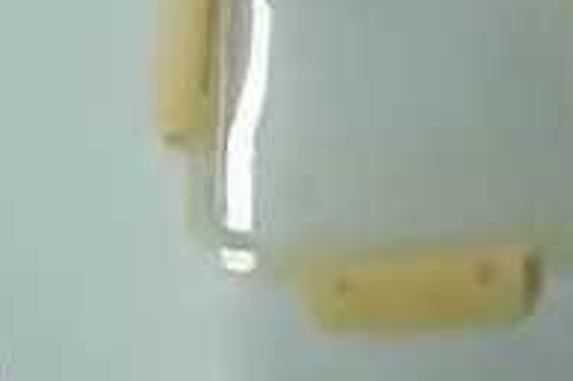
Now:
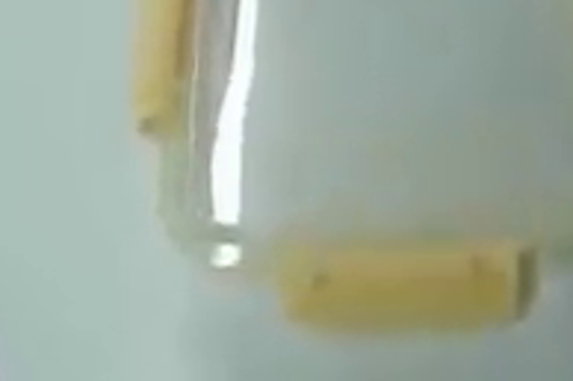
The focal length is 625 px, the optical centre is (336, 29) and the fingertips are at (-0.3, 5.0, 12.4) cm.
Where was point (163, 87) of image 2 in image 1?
[189, 103]
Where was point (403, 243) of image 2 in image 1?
[415, 250]
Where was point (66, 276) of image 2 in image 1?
[90, 283]
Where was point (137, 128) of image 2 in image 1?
[161, 142]
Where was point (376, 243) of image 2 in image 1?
[389, 250]
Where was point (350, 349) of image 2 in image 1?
[366, 348]
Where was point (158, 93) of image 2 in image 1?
[183, 109]
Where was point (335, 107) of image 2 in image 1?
[347, 120]
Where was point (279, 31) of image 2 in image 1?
[292, 47]
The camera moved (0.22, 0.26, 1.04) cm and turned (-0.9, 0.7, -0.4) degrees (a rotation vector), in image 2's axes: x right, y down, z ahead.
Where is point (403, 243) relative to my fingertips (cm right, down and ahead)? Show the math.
Same point in image 1: (415, 250)
Lens distortion: too large to triangulate
Depth by eye ~ 16.1 cm
Right of the camera ~ 1.8 cm
Down from the camera ~ 5.8 cm
Offset = (right, down, depth) - fingertips = (1.8, 5.8, 16.1) - (-0.3, 5.0, 12.4) = (2.1, 0.8, 3.7) cm
Would the fingertips close on that exact spot? no
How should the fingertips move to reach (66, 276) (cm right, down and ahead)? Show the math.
Same point in image 1: (90, 283)
Lens distortion: too large to triangulate
Depth by eye ~ 17.3 cm
Right of the camera ~ -8.5 cm
Down from the camera ~ 7.8 cm
Offset = (right, down, depth) - fingertips = (-8.5, 7.8, 17.3) - (-0.3, 5.0, 12.4) = (-8.2, 2.8, 4.9) cm
Would the fingertips close on that exact spot? no
